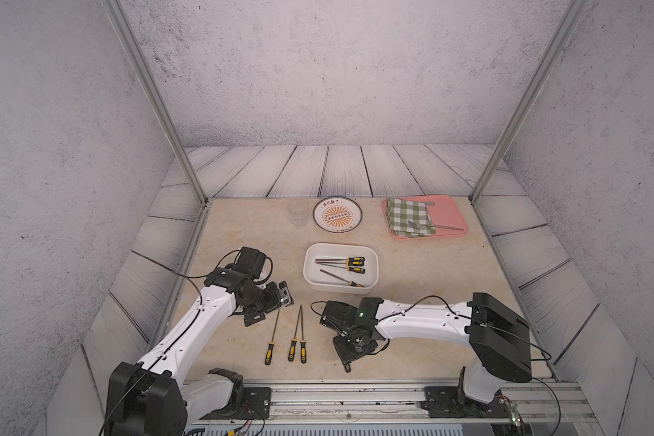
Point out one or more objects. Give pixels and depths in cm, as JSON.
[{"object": "pink plastic tray", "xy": [446, 218], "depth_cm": 116.1}, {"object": "green checkered cloth", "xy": [399, 212], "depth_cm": 116.8}, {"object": "clear plastic cup", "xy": [298, 209], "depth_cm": 114.9}, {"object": "round orange patterned plate", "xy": [336, 213], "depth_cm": 117.9}, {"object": "metal utensil on tray", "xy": [414, 225], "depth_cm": 112.5}, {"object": "aluminium front rail", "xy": [366, 404], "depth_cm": 75.9}]
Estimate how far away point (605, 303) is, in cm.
70.1
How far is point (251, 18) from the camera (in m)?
0.778
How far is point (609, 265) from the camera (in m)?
0.685
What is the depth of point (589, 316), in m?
0.742
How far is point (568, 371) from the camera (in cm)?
80.5
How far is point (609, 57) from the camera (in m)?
0.678
